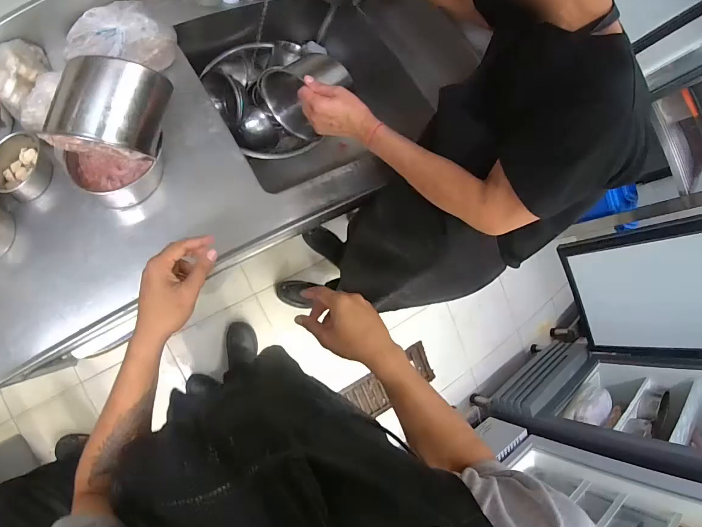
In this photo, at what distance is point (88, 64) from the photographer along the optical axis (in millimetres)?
351

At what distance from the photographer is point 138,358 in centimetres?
34.7

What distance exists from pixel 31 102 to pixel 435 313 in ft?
5.539

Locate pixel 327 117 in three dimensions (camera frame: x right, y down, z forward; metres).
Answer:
(-0.028, -0.231, 0.557)

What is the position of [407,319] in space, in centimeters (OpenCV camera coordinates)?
(26.0, 24.4, 165.1)

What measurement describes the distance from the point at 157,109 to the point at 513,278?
194.5 cm

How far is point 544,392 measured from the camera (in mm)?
1431

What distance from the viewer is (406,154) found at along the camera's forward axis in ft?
1.750

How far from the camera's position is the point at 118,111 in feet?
1.307

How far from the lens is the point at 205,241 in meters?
0.430

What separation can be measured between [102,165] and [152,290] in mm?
355

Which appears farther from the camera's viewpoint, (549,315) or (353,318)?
(549,315)

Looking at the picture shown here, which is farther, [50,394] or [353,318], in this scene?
[50,394]

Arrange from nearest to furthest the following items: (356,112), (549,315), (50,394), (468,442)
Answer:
(468,442)
(356,112)
(50,394)
(549,315)

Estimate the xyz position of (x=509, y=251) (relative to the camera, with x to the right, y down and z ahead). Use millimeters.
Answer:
(293, -29, 634)

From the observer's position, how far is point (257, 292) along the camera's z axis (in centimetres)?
144.4

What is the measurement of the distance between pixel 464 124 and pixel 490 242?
0.207 meters

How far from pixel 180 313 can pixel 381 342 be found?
25.1 centimetres

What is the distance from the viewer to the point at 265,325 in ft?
4.706

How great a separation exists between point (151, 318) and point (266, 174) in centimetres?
70.5

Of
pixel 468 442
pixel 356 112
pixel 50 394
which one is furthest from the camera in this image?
pixel 50 394

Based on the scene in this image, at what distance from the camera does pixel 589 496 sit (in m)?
1.007

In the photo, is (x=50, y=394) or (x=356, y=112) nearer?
(x=356, y=112)
